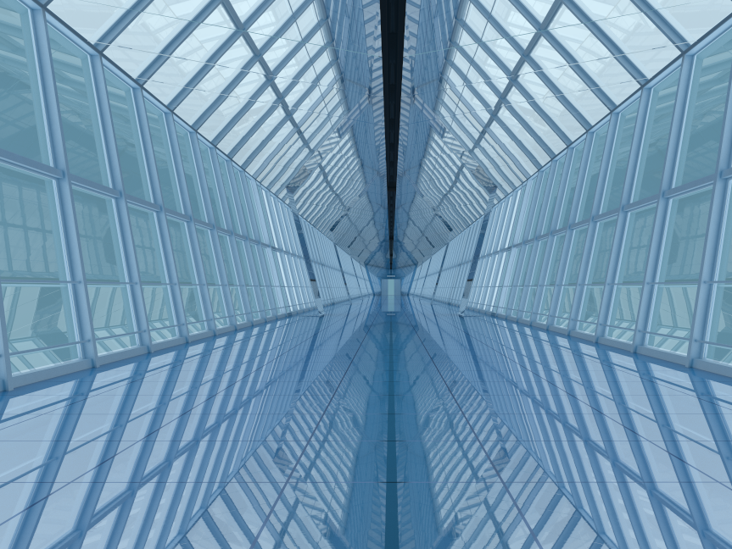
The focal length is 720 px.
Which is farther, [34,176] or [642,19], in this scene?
[34,176]

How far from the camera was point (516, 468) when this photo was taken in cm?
406

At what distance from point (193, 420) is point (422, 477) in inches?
85.5

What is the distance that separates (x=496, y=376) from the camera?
316 inches

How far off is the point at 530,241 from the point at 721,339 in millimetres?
11752

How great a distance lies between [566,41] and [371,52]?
273 centimetres

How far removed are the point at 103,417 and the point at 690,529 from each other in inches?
158

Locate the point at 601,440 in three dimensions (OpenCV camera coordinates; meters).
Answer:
(1.41, 0.94, 4.72)

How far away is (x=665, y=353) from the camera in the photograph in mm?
9752

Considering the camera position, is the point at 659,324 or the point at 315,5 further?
the point at 659,324

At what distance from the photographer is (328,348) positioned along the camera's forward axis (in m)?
11.7

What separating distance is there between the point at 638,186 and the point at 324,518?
28.4 metres

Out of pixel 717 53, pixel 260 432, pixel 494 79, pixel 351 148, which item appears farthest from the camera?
pixel 717 53

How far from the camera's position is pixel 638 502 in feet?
11.3

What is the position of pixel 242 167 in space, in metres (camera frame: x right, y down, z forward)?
(-3.86, -3.26, 22.53)

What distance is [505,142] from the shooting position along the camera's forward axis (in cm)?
1631

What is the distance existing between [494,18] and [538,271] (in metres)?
25.4

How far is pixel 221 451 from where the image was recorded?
14.7 feet

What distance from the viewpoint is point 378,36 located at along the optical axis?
7653mm

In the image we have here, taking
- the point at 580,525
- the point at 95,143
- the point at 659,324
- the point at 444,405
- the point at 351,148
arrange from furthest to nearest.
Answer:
the point at 95,143, the point at 659,324, the point at 351,148, the point at 444,405, the point at 580,525

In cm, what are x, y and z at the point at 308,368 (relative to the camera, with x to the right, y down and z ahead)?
(-65, 99, 893)

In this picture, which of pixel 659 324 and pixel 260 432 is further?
pixel 659 324

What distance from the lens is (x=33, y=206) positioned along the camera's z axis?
32.2 metres
